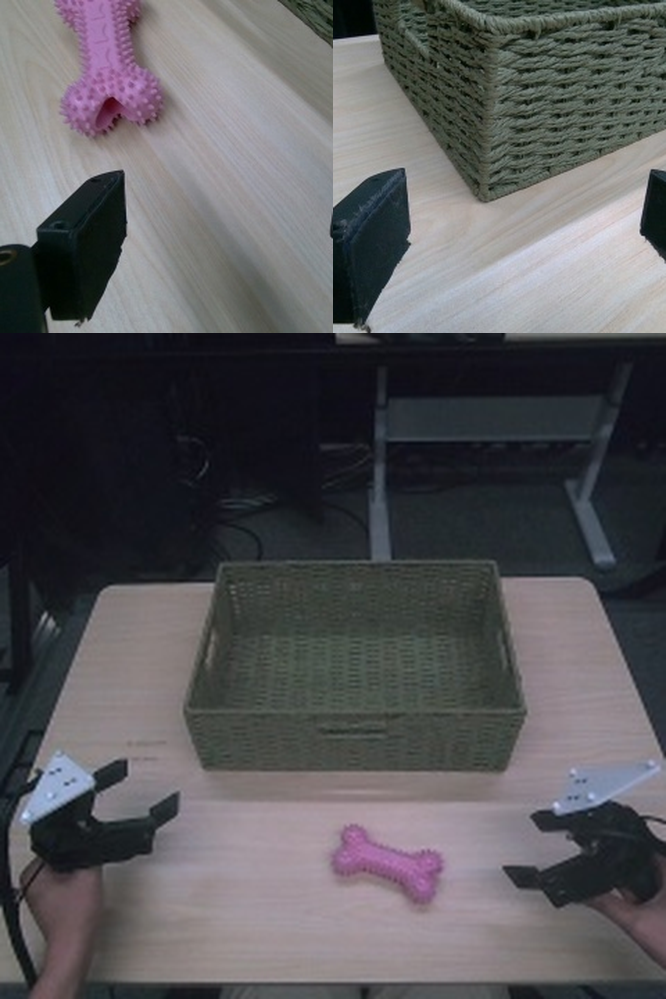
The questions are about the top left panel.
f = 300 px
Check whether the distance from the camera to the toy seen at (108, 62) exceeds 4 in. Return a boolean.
True
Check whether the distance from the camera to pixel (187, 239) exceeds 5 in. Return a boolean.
True
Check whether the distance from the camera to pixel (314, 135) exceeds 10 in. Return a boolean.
False
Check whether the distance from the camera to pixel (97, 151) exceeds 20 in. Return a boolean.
False
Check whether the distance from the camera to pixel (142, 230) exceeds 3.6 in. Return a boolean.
True
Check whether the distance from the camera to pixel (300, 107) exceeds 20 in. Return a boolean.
False
